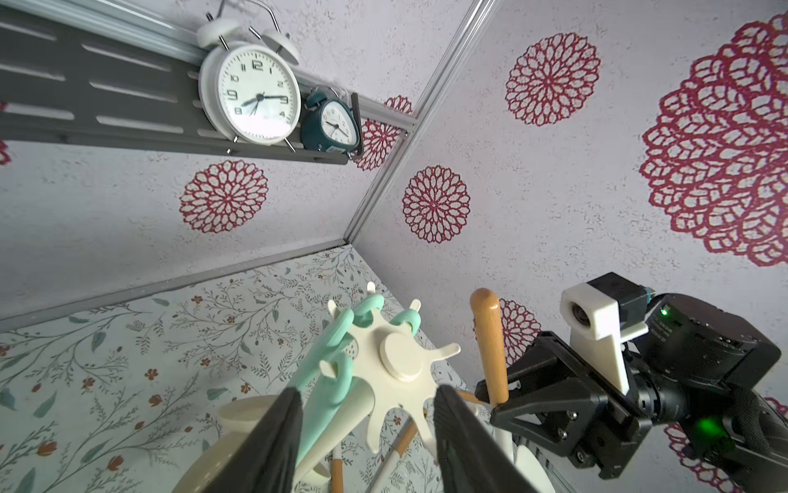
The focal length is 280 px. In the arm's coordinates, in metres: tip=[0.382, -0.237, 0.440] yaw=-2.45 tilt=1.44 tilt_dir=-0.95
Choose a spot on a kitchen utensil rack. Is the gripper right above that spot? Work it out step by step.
Kitchen utensil rack: at (397, 354)
Going straight down, the gripper lands: below the picture
Gap right in the picture ≈ 0.027 m
Gap up in the picture ≈ 0.041 m
Picture right, in the arm's axes = (cos(yaw), sin(yaw)) = (cos(-2.45), sin(-2.45)) = (-0.770, -0.638)
Picture up, in the arm's axes = (-sin(yaw), cos(yaw)) = (0.638, -0.770)
Move = gap right × picture right + gap up × picture up = 0.027 × (-0.770, -0.638) + 0.041 × (0.638, -0.770) = (0.005, -0.049) m
New position = tip + move = (0.382, -0.237) + (0.005, -0.049) = (0.387, -0.286) m
Distance to move = √(0.005² + (-0.049)²) = 0.049 m
Lined up (within 0.02 m)? 0.049 ≥ 0.02, so no
